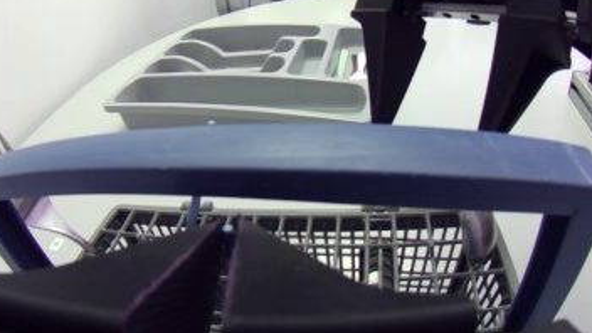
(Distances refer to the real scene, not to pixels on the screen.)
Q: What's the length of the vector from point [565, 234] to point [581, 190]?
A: 1.6 cm.
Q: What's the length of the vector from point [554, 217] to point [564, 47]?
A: 11.4 cm.
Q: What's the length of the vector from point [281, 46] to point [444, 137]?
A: 54.6 cm.
